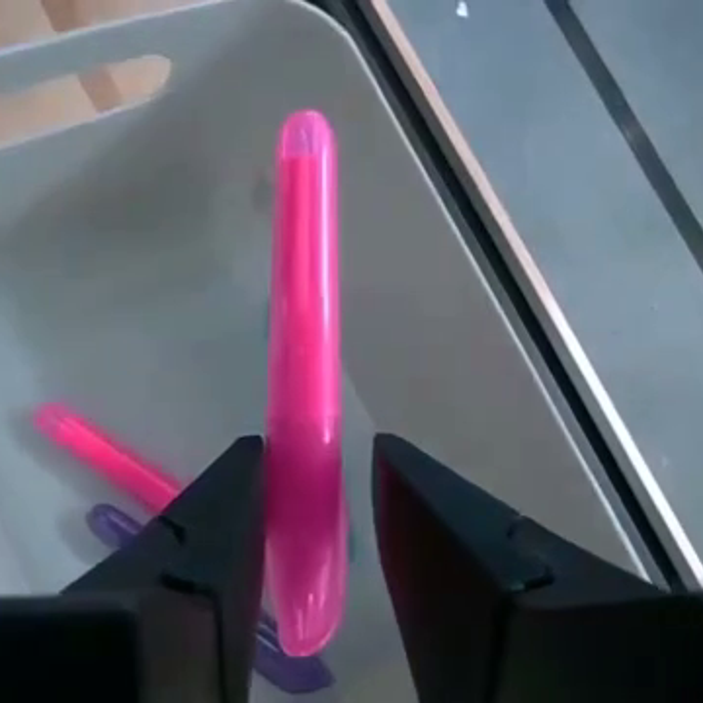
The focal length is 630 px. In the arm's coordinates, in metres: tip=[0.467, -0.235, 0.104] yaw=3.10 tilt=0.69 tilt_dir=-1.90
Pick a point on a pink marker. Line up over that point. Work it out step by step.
Pink marker: at (303, 372)
Going straight down, the gripper lands at: (325, 458)
Gap right in the picture ~ -0.006 m
Gap up in the picture ~ 0.014 m
Picture right, in the arm's axes = (cos(yaw), sin(yaw)) = (cos(3.10), sin(3.10)) = (-0.999, 0.042)
Picture up, in the arm's axes = (-sin(yaw), cos(yaw)) = (-0.042, -0.999)
Move = gap right * picture right + gap up * picture up = -0.006 * (-0.999, 0.042) + 0.014 * (-0.042, -0.999) = (0.005, -0.014) m
Goal = tip + move = (0.467, -0.235) + (0.005, -0.014) = (0.472, -0.249) m
Length of the move = sqrt(0.005**2 + (-0.014)**2) = 0.015 m
Lined up before the move (within 0.02 m)? 0.015 < 0.02, so yes
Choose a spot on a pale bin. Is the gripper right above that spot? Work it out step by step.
Pale bin: at (18, 254)
Going straight down, the gripper lands at: (325, 458)
Gap right in the picture ~ -0.070 m
Gap up in the picture ~ 0.072 m
Picture right, in the arm's axes = (cos(yaw), sin(yaw)) = (cos(3.10), sin(3.10)) = (-0.999, 0.042)
Picture up, in the arm's axes = (-sin(yaw), cos(yaw)) = (-0.042, -0.999)
Move = gap right * picture right + gap up * picture up = -0.070 * (-0.999, 0.042) + 0.072 * (-0.042, -0.999) = (0.067, -0.075) m
Goal = tip + move = (0.467, -0.235) + (0.067, -0.075) = (0.534, -0.310) m
Length of the move = sqrt(0.067**2 + (-0.075)**2) = 0.101 m
Lined up (within 0.02 m)? 0.101 >= 0.02, so no
